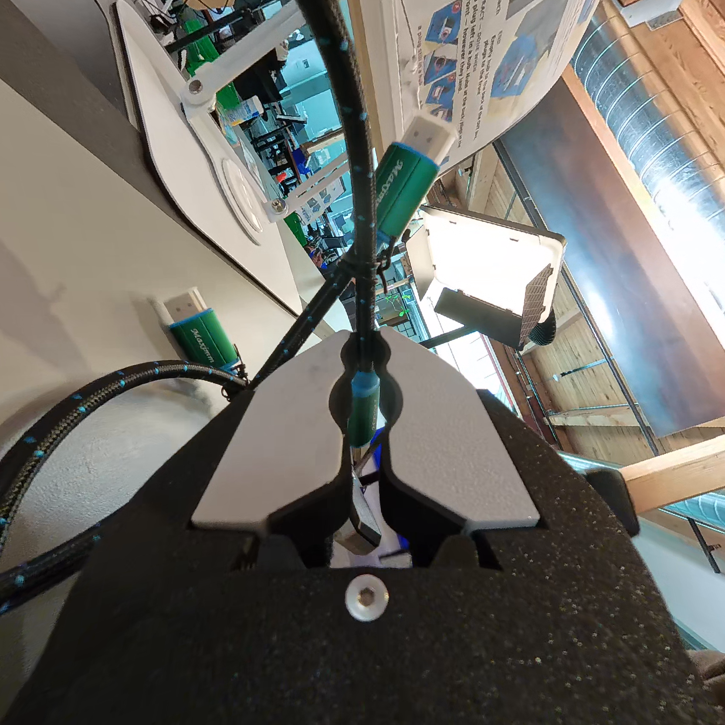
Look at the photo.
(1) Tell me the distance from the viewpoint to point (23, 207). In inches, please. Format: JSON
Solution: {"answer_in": 4.2}
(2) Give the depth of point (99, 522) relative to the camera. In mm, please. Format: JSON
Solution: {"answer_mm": 88}
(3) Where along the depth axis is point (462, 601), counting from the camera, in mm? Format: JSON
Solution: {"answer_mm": 49}
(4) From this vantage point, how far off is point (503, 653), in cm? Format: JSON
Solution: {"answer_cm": 4.5}
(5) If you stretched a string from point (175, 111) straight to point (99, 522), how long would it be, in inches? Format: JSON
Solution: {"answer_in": 10.5}
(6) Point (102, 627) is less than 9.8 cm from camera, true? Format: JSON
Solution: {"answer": true}
